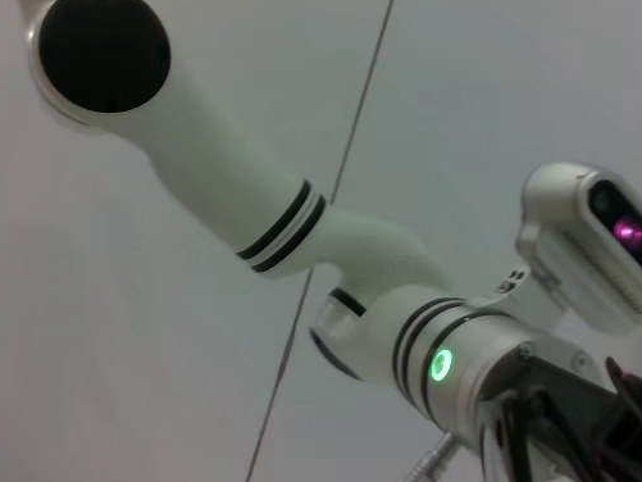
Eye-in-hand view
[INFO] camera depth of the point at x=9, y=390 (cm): 68.8
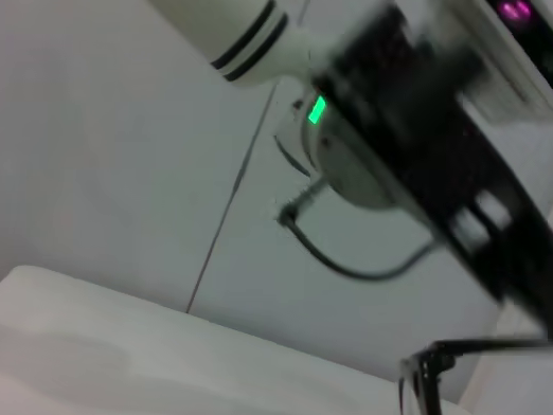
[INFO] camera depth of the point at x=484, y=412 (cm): 78.2
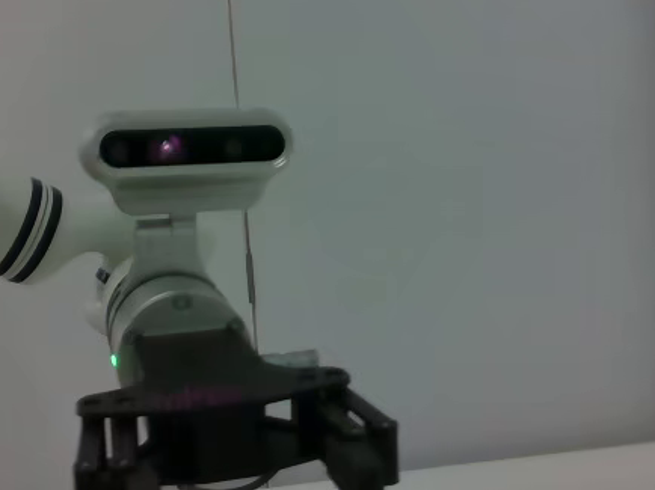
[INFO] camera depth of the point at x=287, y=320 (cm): 75.8
